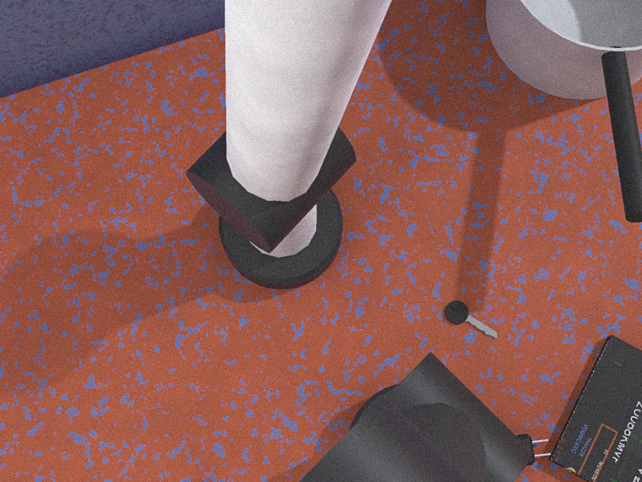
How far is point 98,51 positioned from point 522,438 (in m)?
0.587

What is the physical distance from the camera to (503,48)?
902 millimetres

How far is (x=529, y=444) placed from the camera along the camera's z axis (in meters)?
0.798

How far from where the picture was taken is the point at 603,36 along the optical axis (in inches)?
36.35

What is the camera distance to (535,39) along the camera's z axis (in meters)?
0.834

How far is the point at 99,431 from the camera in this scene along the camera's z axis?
82.3cm

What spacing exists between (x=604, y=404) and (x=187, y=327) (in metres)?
0.406

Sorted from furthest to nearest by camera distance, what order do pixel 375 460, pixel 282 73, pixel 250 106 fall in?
pixel 250 106, pixel 282 73, pixel 375 460

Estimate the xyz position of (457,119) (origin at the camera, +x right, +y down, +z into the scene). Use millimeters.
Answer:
(142, -127, 904)

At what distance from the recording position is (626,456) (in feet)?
2.636

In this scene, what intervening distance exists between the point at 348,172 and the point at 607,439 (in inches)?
14.15

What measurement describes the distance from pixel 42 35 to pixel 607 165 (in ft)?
1.926

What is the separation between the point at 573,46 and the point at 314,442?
444 mm

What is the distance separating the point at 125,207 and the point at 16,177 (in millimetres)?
118

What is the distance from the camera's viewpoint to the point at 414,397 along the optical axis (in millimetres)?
595

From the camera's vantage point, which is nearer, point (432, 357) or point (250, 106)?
point (250, 106)

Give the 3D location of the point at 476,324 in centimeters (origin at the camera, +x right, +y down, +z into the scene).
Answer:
(15.2, 8.2, 84.6)

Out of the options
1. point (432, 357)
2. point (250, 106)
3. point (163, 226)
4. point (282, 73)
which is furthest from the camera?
point (163, 226)

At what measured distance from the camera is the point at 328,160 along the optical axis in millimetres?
661

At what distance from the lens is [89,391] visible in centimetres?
83.2

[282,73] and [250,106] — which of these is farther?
[250,106]

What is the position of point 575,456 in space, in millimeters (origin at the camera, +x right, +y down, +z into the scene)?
(237, 200, 804)
